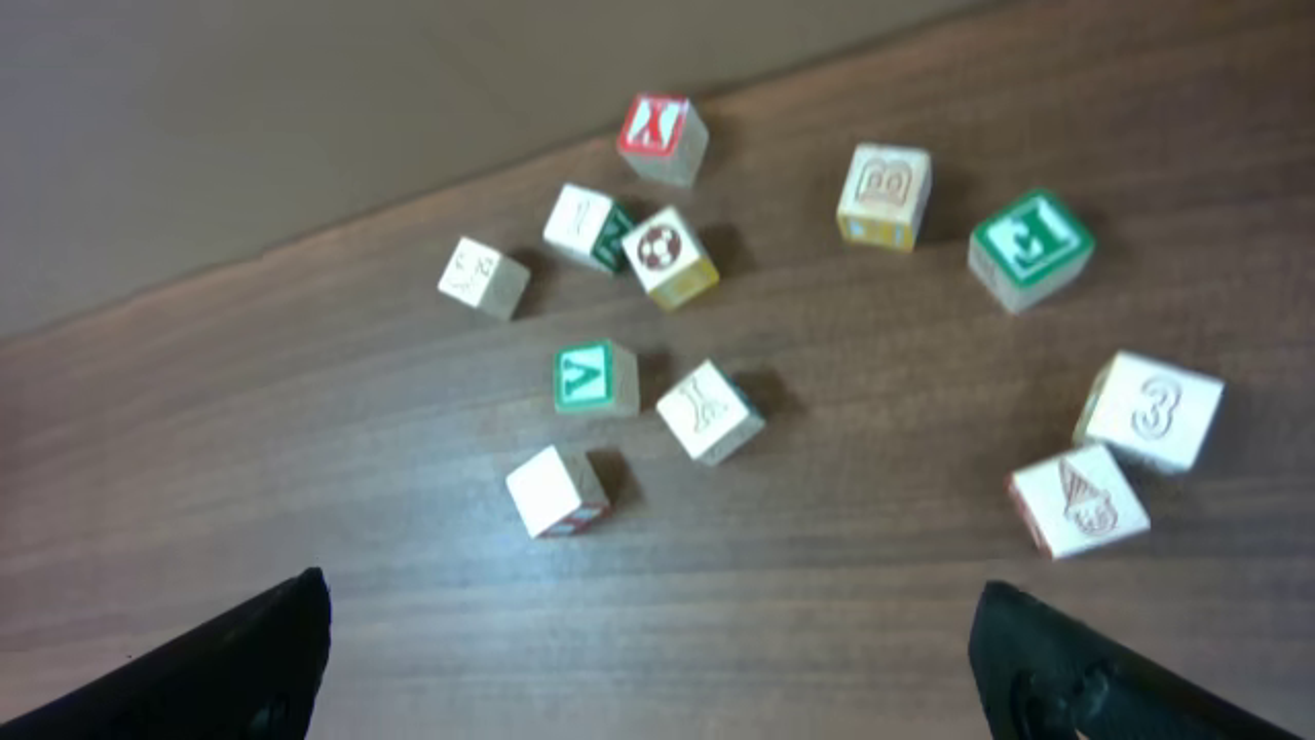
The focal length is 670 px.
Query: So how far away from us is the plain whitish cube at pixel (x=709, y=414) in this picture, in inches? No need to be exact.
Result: 11 inches
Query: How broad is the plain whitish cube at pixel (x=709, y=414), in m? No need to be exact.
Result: 0.03 meters
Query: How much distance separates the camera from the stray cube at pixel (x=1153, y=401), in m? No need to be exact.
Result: 0.21 meters
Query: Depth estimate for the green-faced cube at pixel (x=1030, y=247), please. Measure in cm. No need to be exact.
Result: 24 centimeters
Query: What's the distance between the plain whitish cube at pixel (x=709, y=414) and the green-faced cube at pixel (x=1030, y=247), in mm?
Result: 133 millimeters
